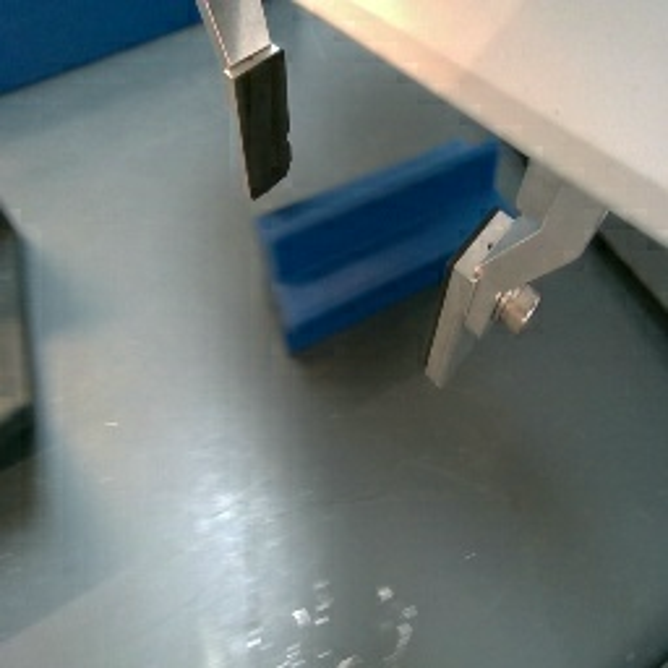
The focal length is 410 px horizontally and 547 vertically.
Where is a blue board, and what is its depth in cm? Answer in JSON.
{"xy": [343, 257], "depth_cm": 15.7}
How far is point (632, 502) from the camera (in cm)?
14.8
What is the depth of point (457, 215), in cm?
16.9
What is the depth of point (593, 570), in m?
0.138
